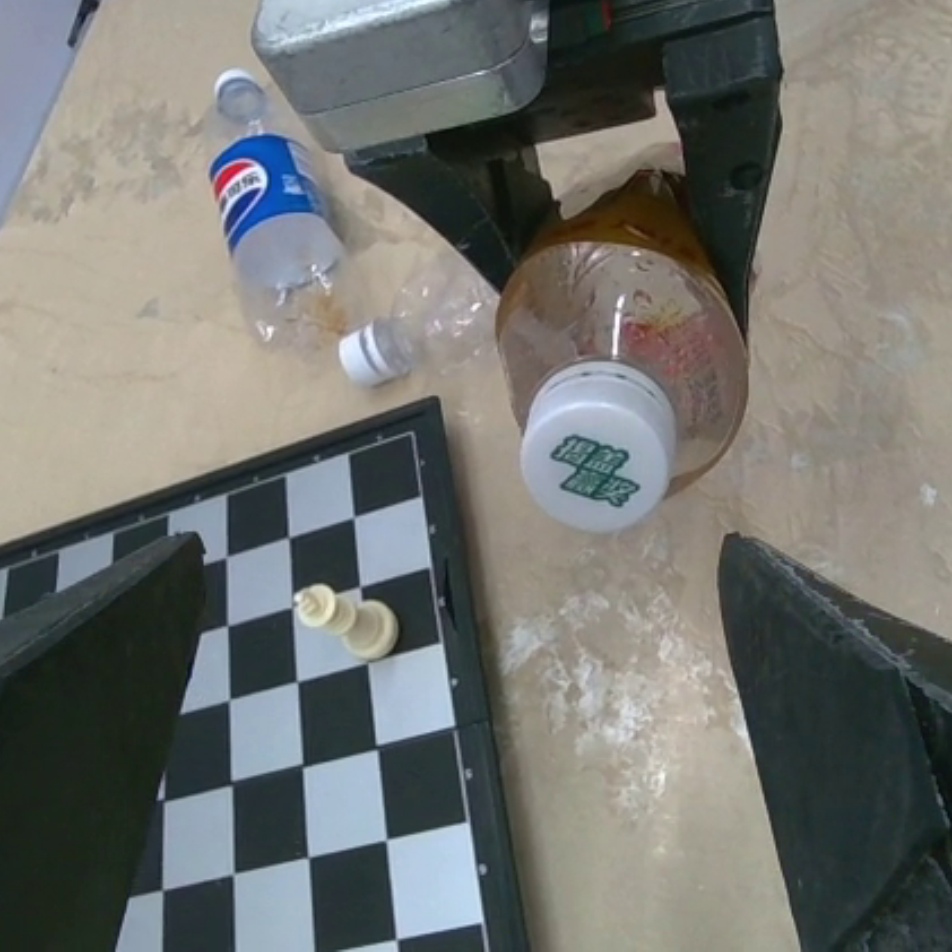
Suppose the camera faces due south. Is the blue label @ 263,182 on the east or west side of the cap @ 600,433?
[a] east [b] west
[a] east
If this image were mirrored top-to-bottom, would the cap @ 600,433 then be to the left or right of the blue-labelled bottle @ 290,256?
[a] left [b] right
[b] right
Gust hitting the blue-labelled bottle @ 290,256 on its centre-facing side: would it move right or left in the photo?
[a] right [b] left
[b] left
